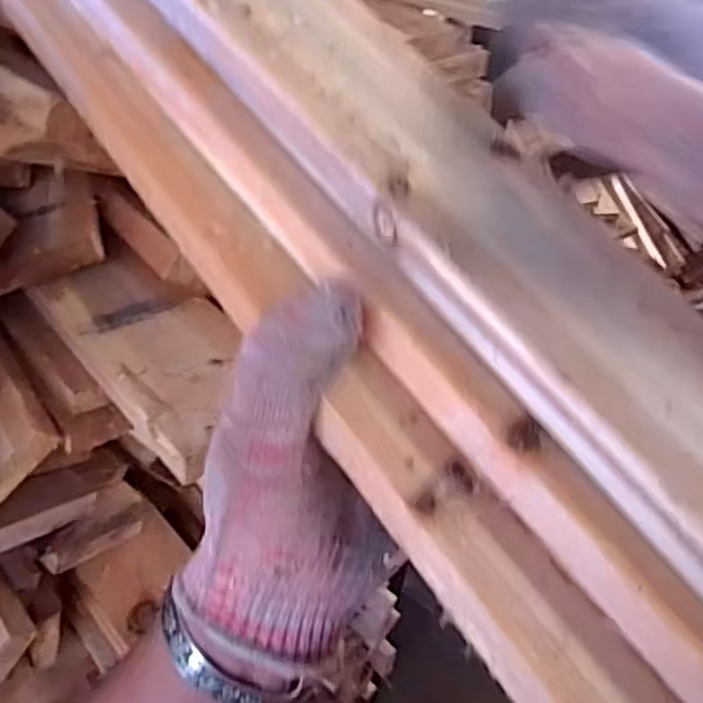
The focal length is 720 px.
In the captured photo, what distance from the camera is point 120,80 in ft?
0.879

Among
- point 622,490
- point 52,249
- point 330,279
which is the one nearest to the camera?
point 622,490

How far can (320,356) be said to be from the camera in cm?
21.0

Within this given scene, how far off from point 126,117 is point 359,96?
87 mm

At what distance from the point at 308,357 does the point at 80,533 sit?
0.332 metres

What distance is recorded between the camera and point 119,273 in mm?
386

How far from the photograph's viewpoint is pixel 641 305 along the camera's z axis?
0.779 ft

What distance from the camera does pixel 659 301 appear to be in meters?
0.242

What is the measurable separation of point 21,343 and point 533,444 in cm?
30.0

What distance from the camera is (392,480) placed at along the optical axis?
0.213 m

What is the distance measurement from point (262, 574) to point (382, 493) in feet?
0.190

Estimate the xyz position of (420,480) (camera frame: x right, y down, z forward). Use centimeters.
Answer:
(2.0, 3.8, 21.6)

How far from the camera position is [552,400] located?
0.691 feet

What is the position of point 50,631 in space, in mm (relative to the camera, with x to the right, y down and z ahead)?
(-207, 192, 487)

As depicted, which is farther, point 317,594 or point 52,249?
point 52,249

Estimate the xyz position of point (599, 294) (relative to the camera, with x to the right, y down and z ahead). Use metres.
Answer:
(0.079, -0.019, 0.234)

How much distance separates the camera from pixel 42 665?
19.49 inches

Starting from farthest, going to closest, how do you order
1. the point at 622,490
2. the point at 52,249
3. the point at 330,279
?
the point at 52,249, the point at 330,279, the point at 622,490

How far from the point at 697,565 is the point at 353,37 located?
0.213m

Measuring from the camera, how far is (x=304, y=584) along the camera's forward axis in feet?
0.816

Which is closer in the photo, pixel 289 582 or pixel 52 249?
pixel 289 582

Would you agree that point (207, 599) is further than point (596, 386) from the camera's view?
Yes

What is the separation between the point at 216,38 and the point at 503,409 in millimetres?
165
